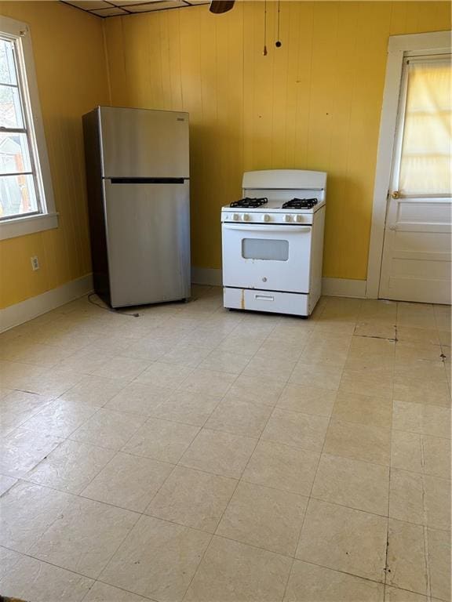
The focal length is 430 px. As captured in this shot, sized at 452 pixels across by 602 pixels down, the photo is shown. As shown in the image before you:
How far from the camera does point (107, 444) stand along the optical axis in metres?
1.96

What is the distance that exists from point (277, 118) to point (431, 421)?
9.11 ft

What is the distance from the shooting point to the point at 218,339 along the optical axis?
3.08 metres

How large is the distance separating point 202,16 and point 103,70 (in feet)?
3.53

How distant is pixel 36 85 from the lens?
332 centimetres

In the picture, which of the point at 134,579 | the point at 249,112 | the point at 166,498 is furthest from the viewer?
the point at 249,112

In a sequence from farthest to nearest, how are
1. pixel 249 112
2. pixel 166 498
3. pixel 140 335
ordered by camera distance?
pixel 249 112, pixel 140 335, pixel 166 498

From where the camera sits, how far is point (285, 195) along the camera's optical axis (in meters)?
3.81

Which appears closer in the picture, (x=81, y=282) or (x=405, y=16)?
(x=405, y=16)

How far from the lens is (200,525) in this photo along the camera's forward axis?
1521mm

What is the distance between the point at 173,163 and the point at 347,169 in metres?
1.47

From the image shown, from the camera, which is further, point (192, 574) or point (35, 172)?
point (35, 172)

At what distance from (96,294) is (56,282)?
1.47 ft

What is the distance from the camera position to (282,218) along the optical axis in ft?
10.5

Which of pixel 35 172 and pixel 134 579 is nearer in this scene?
pixel 134 579

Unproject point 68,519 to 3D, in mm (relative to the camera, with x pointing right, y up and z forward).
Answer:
(-568, -789, 1552)

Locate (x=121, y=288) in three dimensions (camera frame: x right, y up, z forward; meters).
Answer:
(-0.87, 0.10, 3.58)

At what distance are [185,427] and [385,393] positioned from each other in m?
1.11

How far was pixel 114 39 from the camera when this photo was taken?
13.1ft

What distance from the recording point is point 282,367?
2.66 meters

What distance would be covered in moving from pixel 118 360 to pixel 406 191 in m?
2.66

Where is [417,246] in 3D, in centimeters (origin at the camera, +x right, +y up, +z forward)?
(162, 46, 362)

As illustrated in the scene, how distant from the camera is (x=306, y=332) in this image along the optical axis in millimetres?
3170
